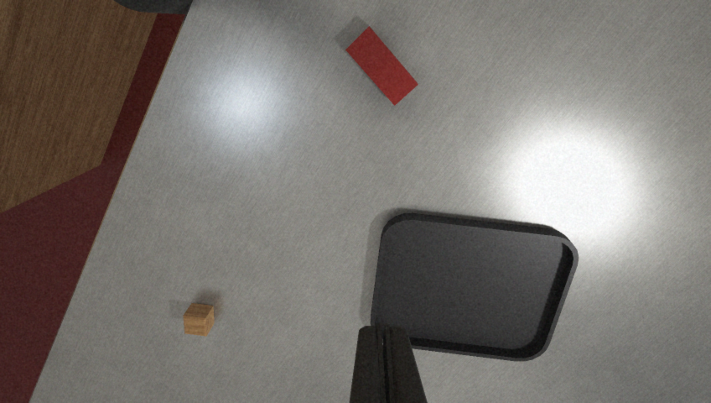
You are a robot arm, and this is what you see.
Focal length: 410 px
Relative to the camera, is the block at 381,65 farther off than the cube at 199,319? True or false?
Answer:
False
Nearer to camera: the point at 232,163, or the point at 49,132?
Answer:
The point at 232,163
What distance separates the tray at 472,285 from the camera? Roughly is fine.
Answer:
Around 16 inches
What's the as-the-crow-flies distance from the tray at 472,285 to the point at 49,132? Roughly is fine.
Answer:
Around 37 inches
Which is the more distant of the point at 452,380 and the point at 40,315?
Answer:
The point at 40,315
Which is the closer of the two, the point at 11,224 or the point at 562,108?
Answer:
The point at 562,108
